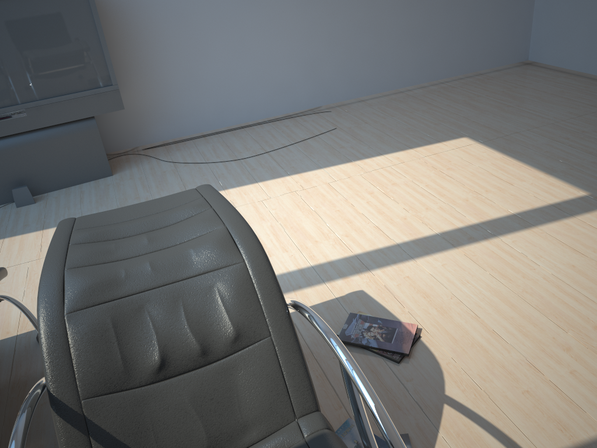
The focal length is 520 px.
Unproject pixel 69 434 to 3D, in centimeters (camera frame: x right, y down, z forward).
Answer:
(-61, 56, 137)

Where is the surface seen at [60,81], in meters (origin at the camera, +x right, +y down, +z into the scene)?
(-1.77, -1.06, 3.85)

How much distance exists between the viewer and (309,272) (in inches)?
108

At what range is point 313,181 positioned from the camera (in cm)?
373

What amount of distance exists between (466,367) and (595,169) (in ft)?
6.90

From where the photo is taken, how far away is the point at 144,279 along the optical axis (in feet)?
5.39

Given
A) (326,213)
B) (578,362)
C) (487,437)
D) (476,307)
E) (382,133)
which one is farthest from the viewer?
(382,133)

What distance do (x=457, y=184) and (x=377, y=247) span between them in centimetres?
93

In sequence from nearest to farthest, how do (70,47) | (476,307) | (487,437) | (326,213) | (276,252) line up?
(487,437), (476,307), (276,252), (326,213), (70,47)

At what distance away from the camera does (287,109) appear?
5.05 m

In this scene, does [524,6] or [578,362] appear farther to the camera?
[524,6]

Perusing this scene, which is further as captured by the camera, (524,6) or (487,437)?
(524,6)

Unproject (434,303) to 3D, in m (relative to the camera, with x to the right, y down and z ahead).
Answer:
(0.63, 0.37, 2.42)

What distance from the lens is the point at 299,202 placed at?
3462 mm

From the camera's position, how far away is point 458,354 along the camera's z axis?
2118 millimetres

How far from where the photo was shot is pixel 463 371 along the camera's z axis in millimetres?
2038

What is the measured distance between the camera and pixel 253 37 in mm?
4641

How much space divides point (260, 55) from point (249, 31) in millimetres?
238

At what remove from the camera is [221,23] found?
4.49m

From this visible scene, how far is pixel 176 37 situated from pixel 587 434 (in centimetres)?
406

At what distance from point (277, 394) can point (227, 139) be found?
3.52m

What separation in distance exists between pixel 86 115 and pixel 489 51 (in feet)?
13.7

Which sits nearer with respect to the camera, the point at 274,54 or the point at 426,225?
the point at 426,225
